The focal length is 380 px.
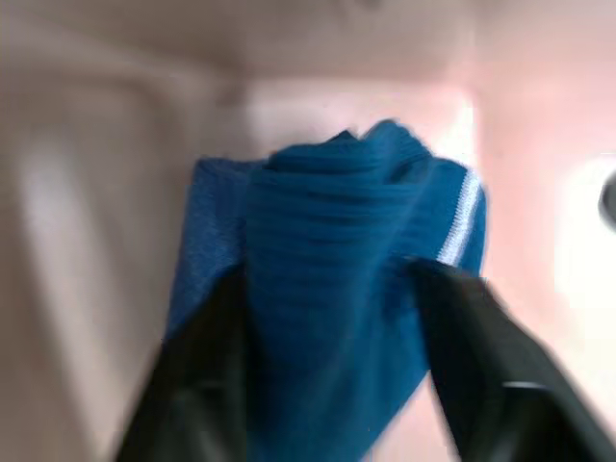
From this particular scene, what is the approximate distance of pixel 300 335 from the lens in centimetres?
7.1

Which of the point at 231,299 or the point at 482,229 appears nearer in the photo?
the point at 231,299

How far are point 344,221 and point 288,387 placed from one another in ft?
0.110

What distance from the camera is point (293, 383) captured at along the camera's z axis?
0.238ft

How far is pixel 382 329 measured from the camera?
0.298 ft

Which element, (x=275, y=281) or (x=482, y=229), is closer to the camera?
(x=275, y=281)

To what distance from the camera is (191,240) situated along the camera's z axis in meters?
0.104

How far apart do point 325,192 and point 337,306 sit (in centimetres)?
2.1

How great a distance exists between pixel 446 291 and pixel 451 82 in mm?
169

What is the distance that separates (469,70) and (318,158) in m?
0.183

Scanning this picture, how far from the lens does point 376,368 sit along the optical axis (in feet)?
0.295

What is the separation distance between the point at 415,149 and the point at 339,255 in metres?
0.065

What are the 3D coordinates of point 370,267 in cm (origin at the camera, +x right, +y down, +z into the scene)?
(1.3, 0.8, 7.6)

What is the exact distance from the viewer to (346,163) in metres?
0.071

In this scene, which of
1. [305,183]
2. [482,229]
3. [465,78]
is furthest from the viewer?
[465,78]

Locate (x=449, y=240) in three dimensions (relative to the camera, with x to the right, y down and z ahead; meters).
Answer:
(0.045, 0.003, 0.120)

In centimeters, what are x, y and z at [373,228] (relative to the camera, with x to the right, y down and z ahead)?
(1.3, 0.0, 7.4)

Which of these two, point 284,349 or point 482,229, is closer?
point 284,349

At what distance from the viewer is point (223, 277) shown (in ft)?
0.247

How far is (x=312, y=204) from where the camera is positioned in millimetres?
68

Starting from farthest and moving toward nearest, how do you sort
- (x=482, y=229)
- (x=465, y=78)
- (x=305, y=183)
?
(x=465, y=78) > (x=482, y=229) > (x=305, y=183)

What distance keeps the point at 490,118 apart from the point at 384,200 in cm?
19.6

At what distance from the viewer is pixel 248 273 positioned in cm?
7.3
